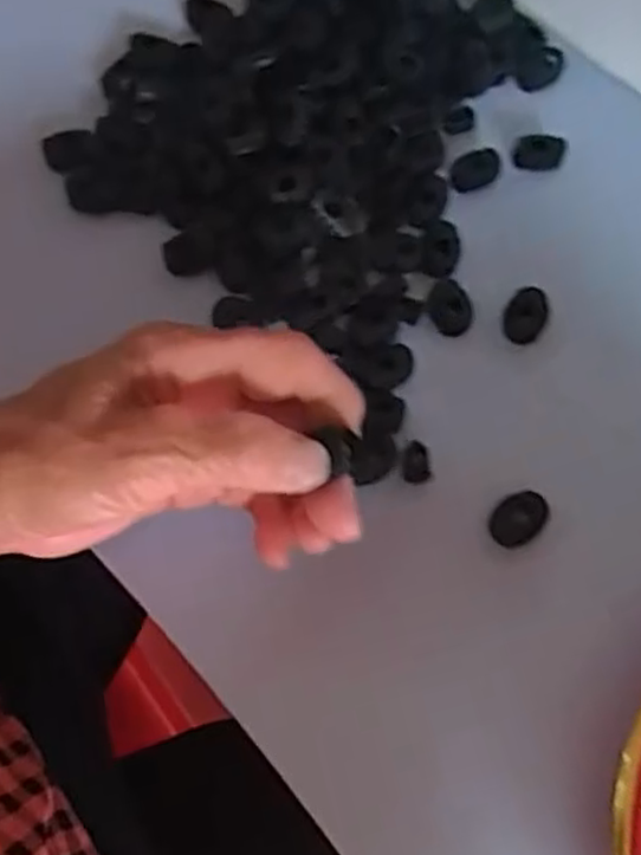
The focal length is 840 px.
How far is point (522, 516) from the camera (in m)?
0.303
